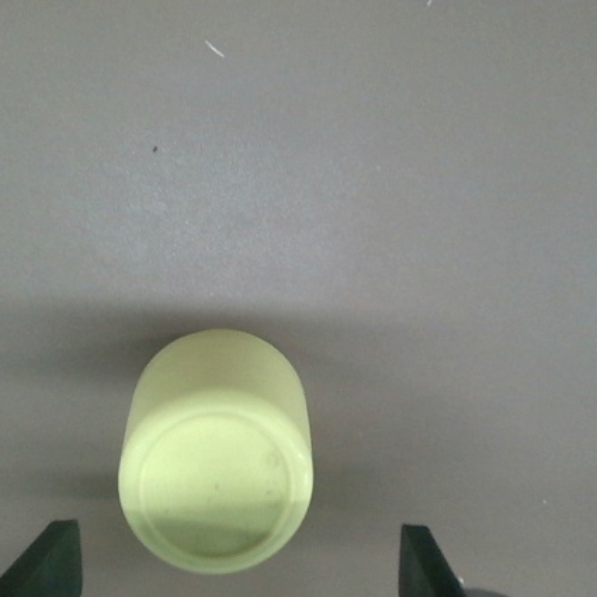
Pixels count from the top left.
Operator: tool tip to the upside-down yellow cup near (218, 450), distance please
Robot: approx. 0.031 m
